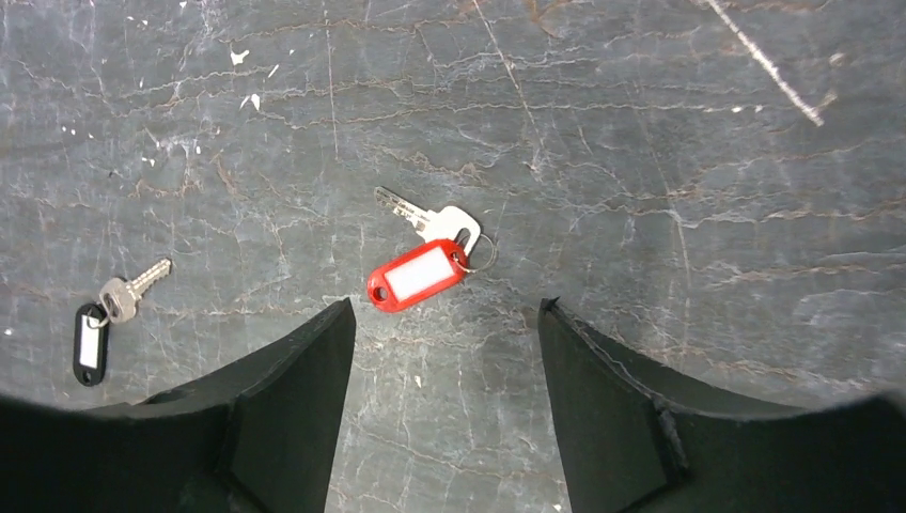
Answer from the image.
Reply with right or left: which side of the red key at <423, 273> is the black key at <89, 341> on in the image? left
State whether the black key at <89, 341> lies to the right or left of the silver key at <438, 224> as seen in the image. left
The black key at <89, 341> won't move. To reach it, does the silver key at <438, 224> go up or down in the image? down
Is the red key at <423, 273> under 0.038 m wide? yes
